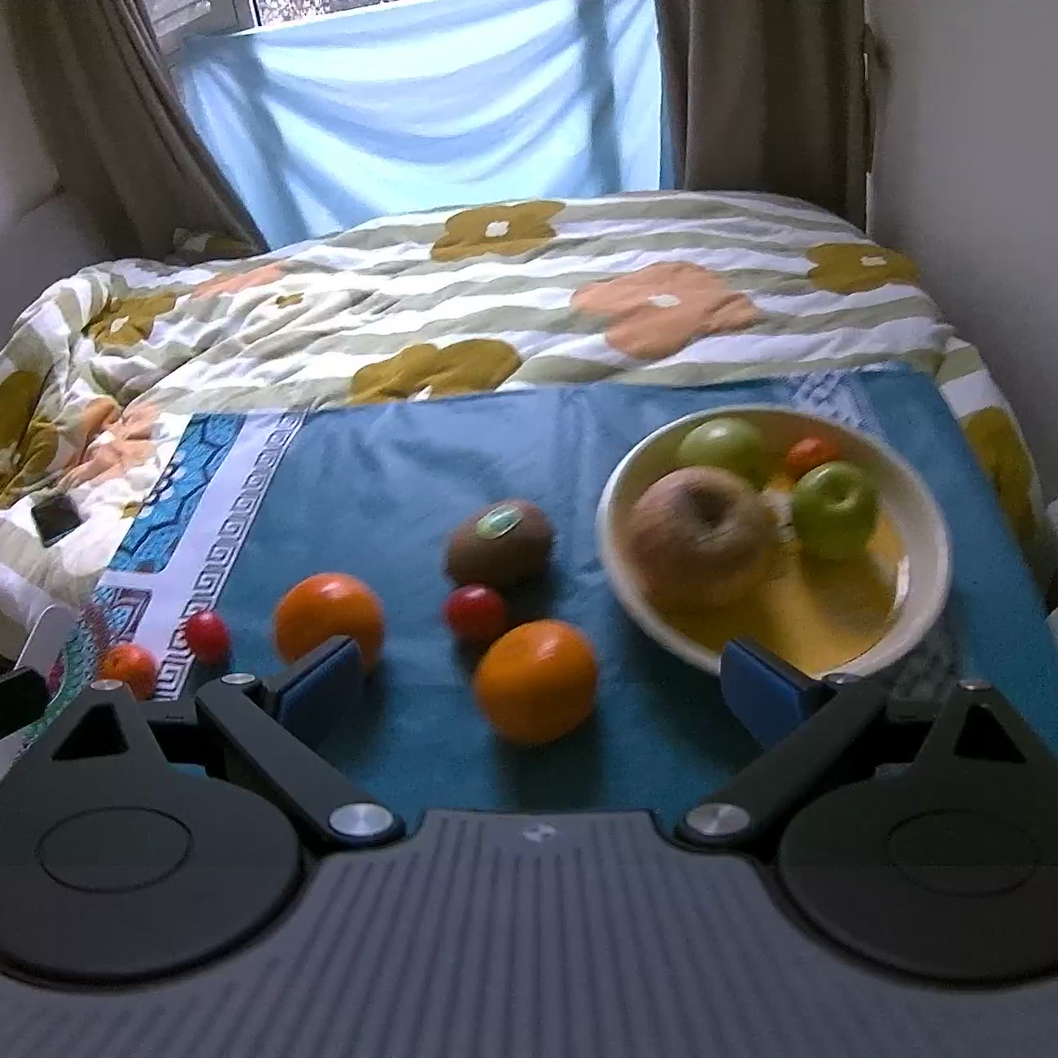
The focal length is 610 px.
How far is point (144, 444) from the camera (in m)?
0.883
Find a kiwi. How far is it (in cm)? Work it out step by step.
Location: (499, 545)
Opposite edges: (449, 537), (550, 548)
Apparent span = sqrt((550 - 449)^2 + (548 - 537)^2) = 102 px
Actual span ≈ 5.7 cm
Distance = focal length * actual span / apparent span = 610 * 5.7 / 102 = 34.1 cm
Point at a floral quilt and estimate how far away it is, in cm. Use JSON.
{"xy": [653, 288], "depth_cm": 94.3}
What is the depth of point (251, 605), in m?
0.363
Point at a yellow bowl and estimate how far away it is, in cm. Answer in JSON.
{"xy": [911, 509], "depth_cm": 31.6}
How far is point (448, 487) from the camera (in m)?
0.415
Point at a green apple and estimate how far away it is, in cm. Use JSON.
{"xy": [834, 501], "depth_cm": 29.7}
